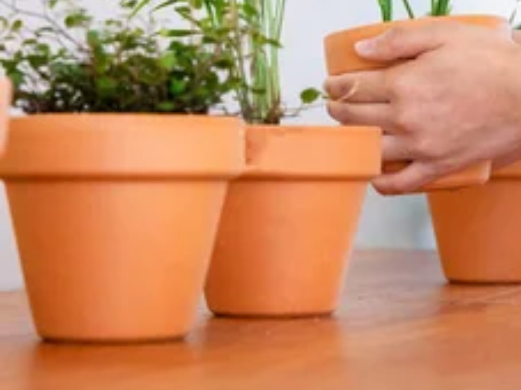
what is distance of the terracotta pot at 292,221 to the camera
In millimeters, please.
~1322 mm
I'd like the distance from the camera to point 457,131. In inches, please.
~56.4 in
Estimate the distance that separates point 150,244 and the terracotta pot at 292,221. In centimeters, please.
~13.2 cm
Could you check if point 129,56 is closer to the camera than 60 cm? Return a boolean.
false
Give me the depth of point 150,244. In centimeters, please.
~120.5 cm
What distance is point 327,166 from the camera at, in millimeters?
~1318 mm
